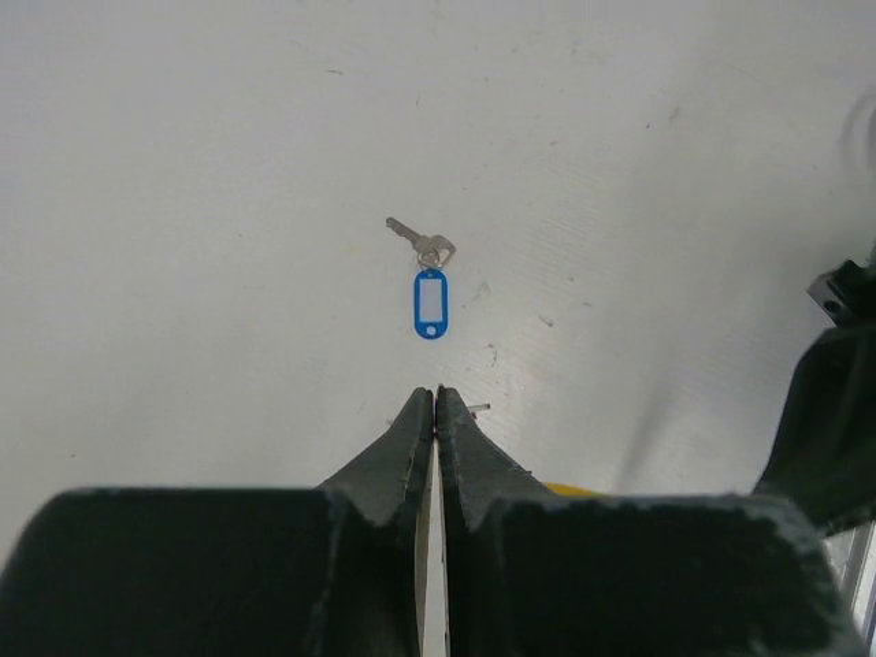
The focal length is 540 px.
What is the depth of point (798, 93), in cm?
41.7
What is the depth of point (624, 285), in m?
0.367
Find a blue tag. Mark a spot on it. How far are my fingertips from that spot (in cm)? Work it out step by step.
Where the fingertips would meet: pixel (438, 399), depth ≈ 14.9 cm
Blue tag: pixel (430, 284), depth ≈ 36.2 cm
Ahead = object depth - fingertip depth = 36.2 - 14.9 = 21.3 cm
Right of the fingertips ≈ -0.6 cm
Down from the fingertips ≈ -5.2 cm
Total distance = √(ahead² + right² + down²) = √(21.3² + (-0.6)² + (-5.2)²) = 21.9 cm
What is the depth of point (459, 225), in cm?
37.6
